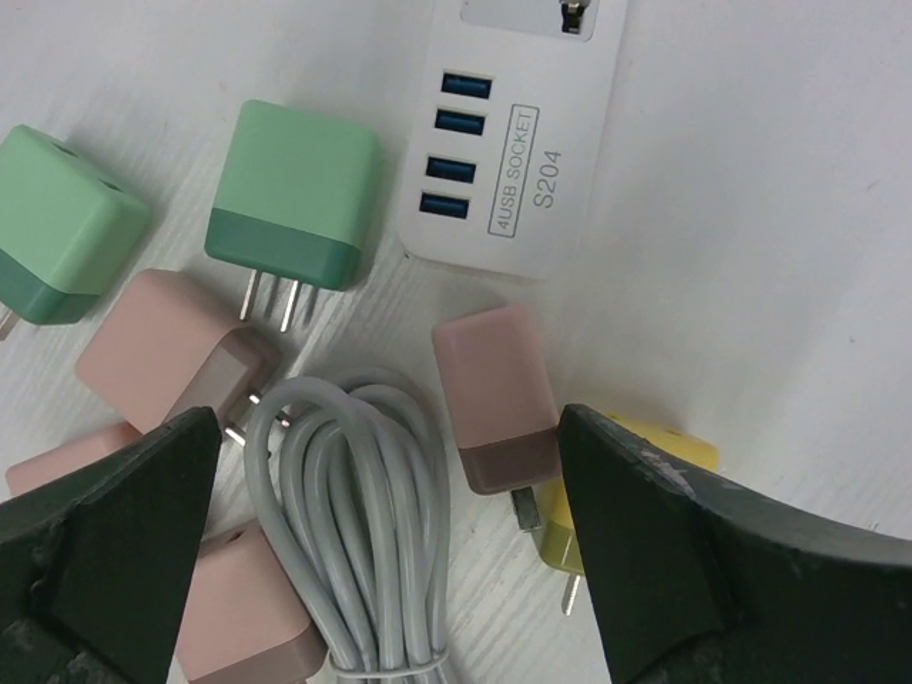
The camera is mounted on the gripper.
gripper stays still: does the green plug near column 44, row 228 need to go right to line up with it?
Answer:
yes
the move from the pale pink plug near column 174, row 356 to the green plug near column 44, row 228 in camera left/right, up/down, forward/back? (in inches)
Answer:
left 1.5, up 1.4 and forward 0.0
